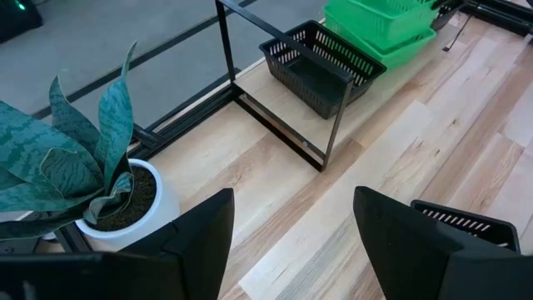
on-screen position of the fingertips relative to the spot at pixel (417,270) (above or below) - Above
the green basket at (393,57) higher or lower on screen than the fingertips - Higher
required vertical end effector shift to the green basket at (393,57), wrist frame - Up: 53 millimeters
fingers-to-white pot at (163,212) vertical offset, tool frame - Down: 118 millimeters
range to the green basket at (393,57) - 395 millimeters
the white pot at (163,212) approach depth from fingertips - 177 millimeters
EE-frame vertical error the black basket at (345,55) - Up: 55 millimeters
